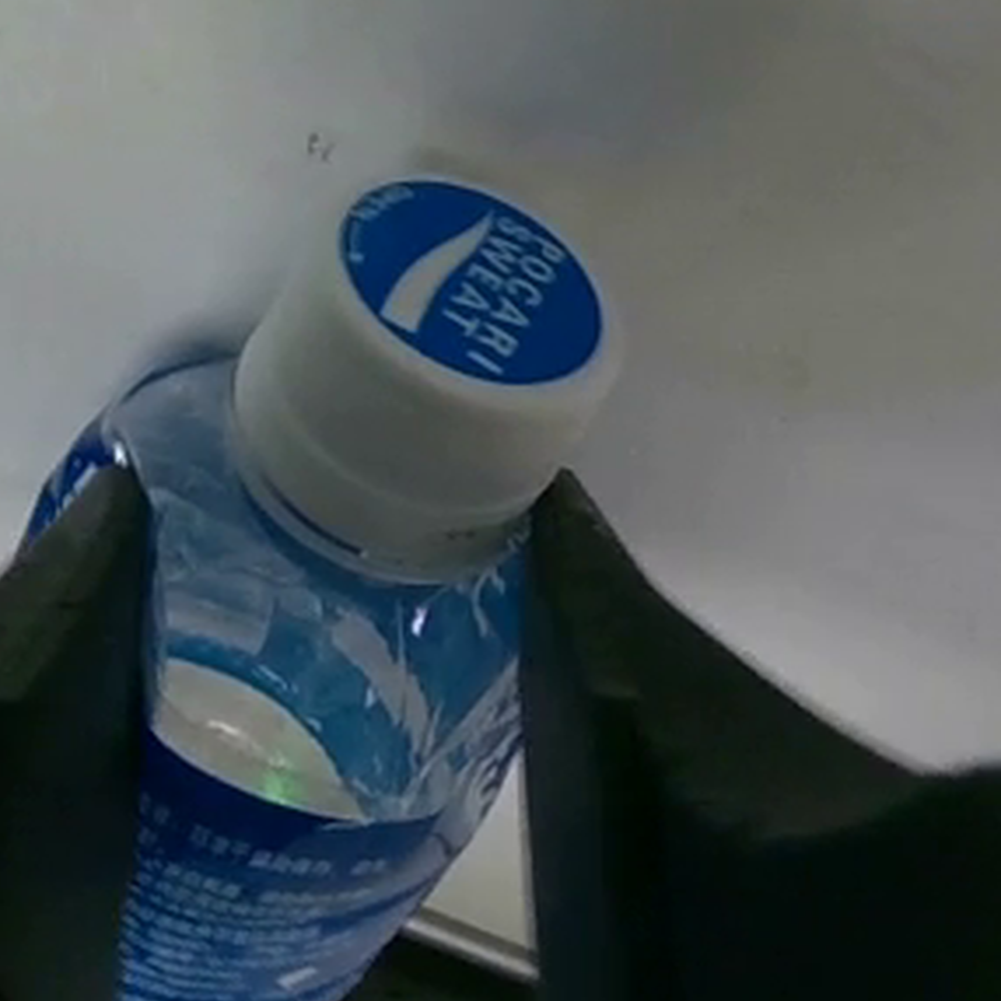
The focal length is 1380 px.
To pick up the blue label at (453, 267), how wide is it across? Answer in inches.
roughly 1.0 in
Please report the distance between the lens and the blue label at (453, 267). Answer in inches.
roughly 4.8 in
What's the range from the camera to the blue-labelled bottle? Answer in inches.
roughly 4.8 in
